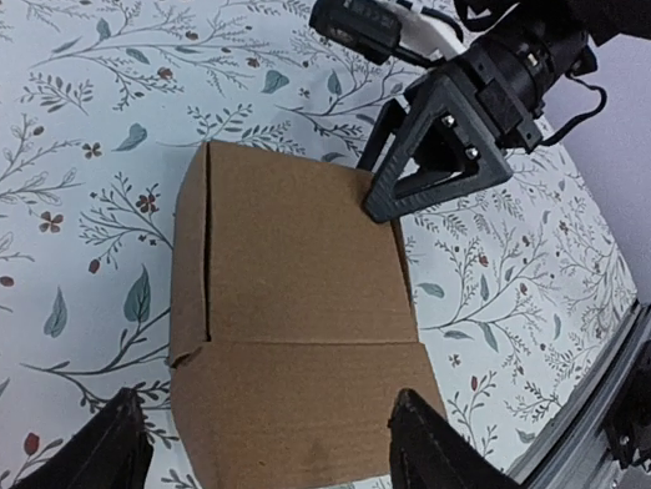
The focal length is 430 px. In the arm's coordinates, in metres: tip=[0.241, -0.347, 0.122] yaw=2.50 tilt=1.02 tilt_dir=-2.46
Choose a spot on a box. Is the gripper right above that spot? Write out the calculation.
Box: at (297, 351)
Spot straight below the gripper: (215, 417)
Error right in the image ≈ 0.032 m
Error up in the image ≈ 0.027 m
Image right, in the arm's axes = (cos(yaw), sin(yaw)) = (cos(2.50), sin(2.50)) = (-0.801, 0.598)
Image up, in the arm's axes = (-sin(yaw), cos(yaw)) = (-0.598, -0.801)
Move = error right × image right + error up × image up = 0.032 × (-0.801, 0.598) + 0.027 × (-0.598, -0.801) = (-0.042, -0.002) m
Target = tip + move = (0.241, -0.347) + (-0.042, -0.002) = (0.199, -0.349) m
Distance to move = √((-0.042)² + (-0.002)²) = 0.042 m
Lined up (within 0.02 m)? 0.042 ≥ 0.02, so no
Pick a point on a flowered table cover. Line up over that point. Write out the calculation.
Flowered table cover: at (61, 49)
Spot straight below the gripper: (215, 417)
Error right in the image ≈ -0.115 m
Error up in the image ≈ 0.234 m
Image right, in the arm's axes = (cos(yaw), sin(yaw)) = (cos(2.50), sin(2.50)) = (-0.801, 0.598)
Image up, in the arm's axes = (-sin(yaw), cos(yaw)) = (-0.598, -0.801)
Move = error right × image right + error up × image up = -0.115 × (-0.801, 0.598) + 0.234 × (-0.598, -0.801) = (-0.048, -0.256) m
Target = tip + move = (0.241, -0.347) + (-0.048, -0.256) = (0.193, -0.603) m
Distance to move = √((-0.048)² + (-0.256)²) = 0.260 m
Lined up to begin with (within 0.02 m)? 0.260 ≥ 0.02, so no
